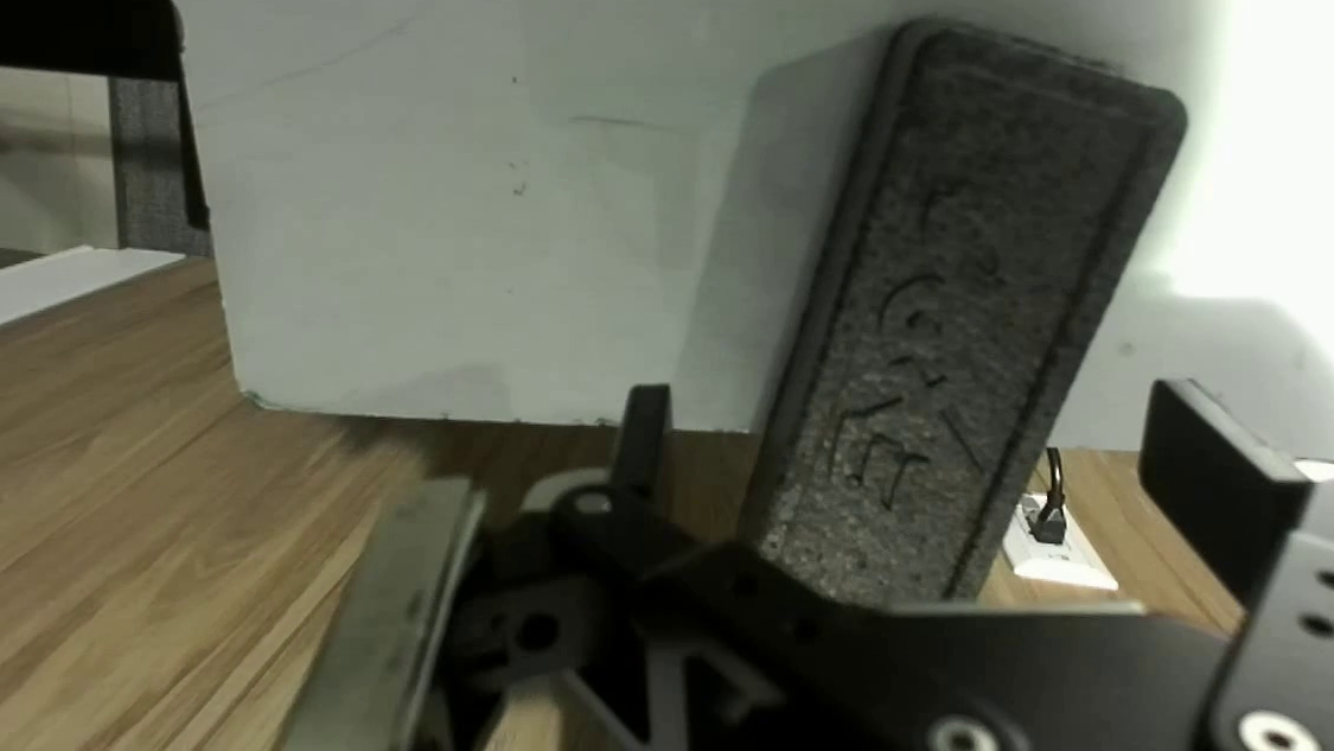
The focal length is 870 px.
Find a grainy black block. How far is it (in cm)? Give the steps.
Position in the image: (1013, 156)
Endpoints: (815, 275), (1075, 373)
Size in the image = √((1075 − 815)² + (373 − 275)²) = 278 px
Actual size ≈ 5.5 cm
Depth = focal length × actual size ÷ size in the image = 870 × 5.5 ÷ 278 = 17.2 cm
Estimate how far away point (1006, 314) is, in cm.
17.2
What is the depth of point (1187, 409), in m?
0.144
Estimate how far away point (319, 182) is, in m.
0.188
